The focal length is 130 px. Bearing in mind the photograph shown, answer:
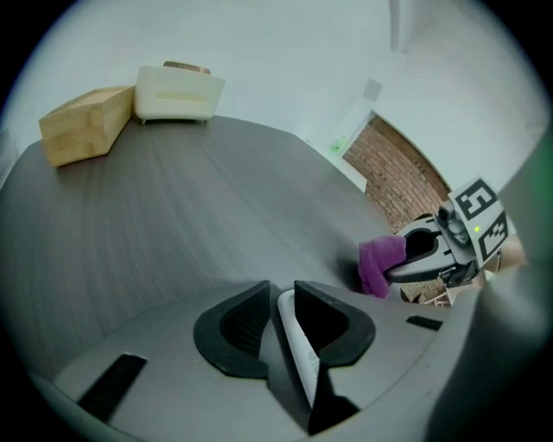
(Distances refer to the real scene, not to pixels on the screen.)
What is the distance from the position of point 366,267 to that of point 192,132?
424 mm

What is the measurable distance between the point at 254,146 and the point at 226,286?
342 mm

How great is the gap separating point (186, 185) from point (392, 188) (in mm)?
1838

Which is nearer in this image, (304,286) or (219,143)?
(304,286)

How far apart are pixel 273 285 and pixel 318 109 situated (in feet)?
3.413

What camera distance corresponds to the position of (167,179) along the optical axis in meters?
0.134

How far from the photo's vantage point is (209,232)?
0.125 meters

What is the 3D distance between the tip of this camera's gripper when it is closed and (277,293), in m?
0.025

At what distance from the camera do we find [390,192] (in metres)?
1.251

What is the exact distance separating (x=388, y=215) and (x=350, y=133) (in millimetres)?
1075

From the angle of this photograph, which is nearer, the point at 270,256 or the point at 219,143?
the point at 270,256

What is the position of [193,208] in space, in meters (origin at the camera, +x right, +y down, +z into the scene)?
(-0.096, -0.011, 0.132)

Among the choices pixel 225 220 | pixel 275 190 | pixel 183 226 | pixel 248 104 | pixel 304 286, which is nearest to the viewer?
pixel 304 286

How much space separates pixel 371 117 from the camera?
1.069 metres

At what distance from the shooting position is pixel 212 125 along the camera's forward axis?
306 millimetres

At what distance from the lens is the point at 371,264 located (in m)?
0.151

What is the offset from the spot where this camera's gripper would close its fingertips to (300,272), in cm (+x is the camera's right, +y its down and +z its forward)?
(1.7, 1.0, 3.6)

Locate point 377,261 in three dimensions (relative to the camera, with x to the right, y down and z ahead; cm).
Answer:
(13.3, 5.8, 14.8)

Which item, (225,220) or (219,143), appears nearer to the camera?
(225,220)

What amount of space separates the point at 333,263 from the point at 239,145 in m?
0.325

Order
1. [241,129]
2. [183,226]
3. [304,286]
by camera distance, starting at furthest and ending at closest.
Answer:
1. [241,129]
2. [183,226]
3. [304,286]

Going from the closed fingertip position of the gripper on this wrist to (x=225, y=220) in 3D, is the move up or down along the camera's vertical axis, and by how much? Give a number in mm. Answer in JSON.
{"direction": "up", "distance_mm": 51}

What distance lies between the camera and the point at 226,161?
0.721 ft

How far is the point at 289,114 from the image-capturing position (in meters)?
0.617

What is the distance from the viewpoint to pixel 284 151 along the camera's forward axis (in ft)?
1.364

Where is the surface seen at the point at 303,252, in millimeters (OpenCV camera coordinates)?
(32, 45, 168)

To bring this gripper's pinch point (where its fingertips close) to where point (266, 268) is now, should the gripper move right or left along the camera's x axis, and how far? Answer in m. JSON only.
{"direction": "left", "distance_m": 0.021}
